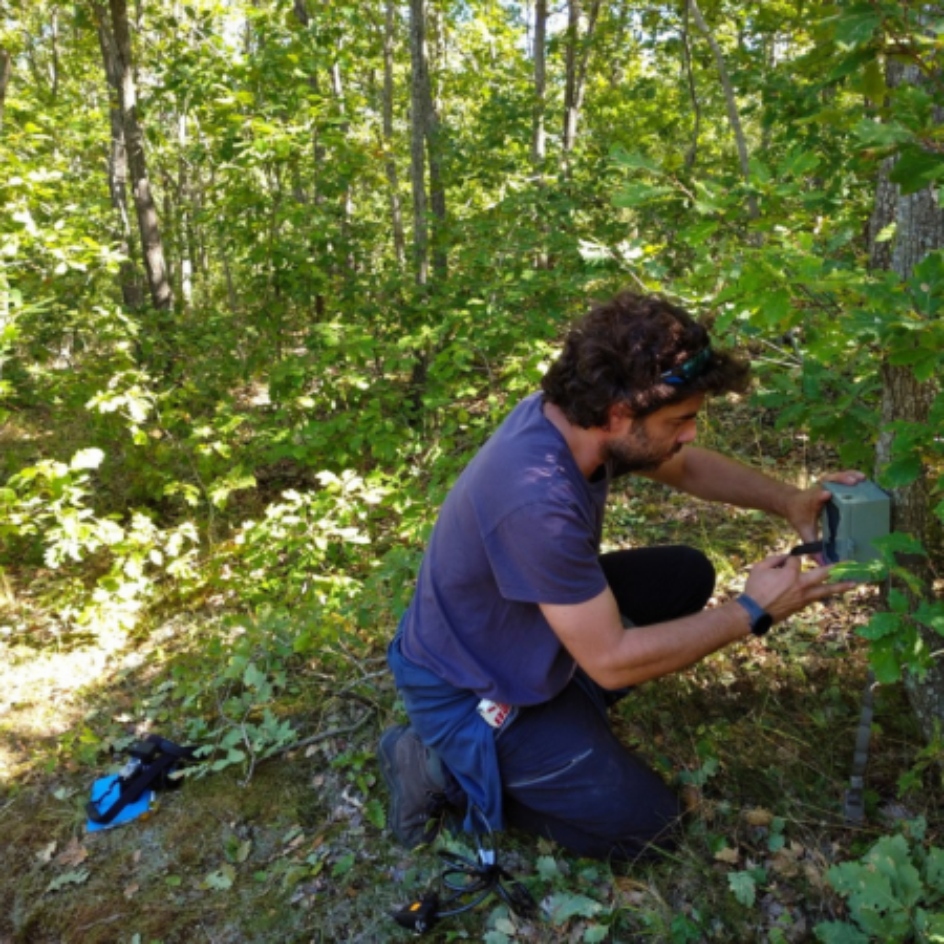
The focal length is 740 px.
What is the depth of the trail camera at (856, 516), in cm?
198.2
